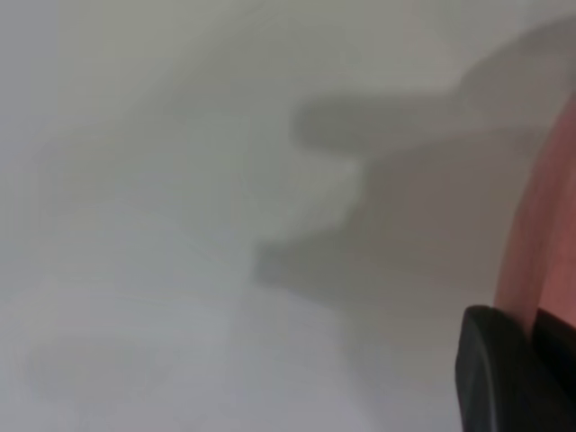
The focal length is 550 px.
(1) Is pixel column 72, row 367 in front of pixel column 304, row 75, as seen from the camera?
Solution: No
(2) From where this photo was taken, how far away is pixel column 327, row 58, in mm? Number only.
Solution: 283
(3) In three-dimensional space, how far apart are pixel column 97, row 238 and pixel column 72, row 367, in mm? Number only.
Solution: 80
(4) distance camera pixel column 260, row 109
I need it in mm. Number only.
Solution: 291
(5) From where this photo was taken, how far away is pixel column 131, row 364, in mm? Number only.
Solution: 323
